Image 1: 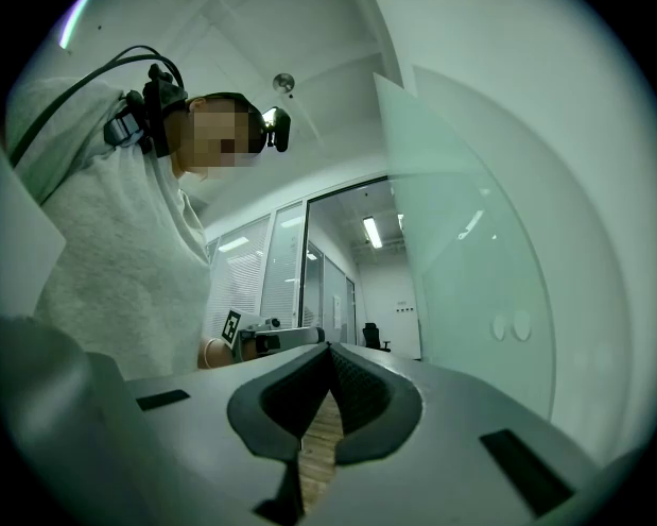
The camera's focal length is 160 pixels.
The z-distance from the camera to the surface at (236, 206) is 2.24 meters.
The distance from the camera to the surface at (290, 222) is 1.55 meters.
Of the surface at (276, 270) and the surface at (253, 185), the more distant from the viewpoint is the surface at (253, 185).
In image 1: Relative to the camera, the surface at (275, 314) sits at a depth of 1.28 meters.
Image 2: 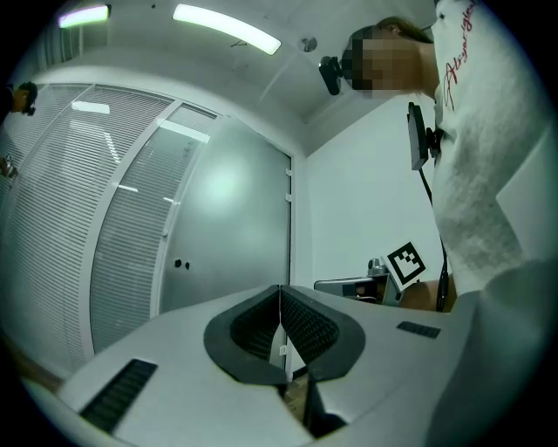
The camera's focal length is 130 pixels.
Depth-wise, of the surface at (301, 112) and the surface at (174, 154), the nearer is the surface at (174, 154).
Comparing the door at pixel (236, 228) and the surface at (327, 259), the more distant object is the surface at (327, 259).
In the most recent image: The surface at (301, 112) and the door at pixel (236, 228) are 2.37 meters apart.
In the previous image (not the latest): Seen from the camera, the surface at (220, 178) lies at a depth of 2.53 meters.
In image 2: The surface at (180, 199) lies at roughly 0.67 meters from the camera.
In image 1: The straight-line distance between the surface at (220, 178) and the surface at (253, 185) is 1.05 meters.
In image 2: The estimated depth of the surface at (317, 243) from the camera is 1.15 meters.
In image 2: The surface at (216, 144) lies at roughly 0.89 meters from the camera.
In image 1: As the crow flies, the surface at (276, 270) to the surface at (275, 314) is 0.39 meters.
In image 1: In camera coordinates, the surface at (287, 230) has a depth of 1.53 meters.
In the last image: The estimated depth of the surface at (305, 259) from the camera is 1.11 meters.
